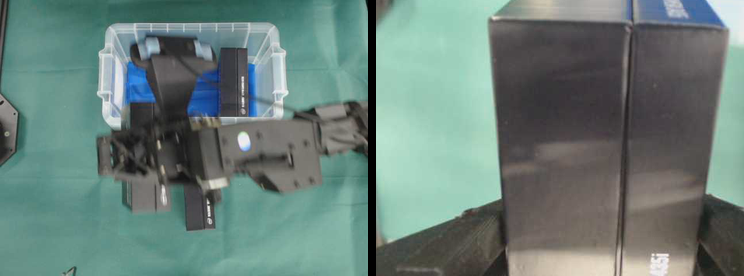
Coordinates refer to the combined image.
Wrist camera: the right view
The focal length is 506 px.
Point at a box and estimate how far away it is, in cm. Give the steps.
Pixel: (608, 182)
Edge pixels: (501, 173), (707, 173)
Size in the image = 707 − 501 = 206 px
Actual size ≈ 4.8 cm
Depth = focal length × actual size / size in the image = 506 × 4.8 / 206 = 11.8 cm
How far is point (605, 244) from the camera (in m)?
0.13
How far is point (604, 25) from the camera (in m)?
0.10
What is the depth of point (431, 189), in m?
0.55
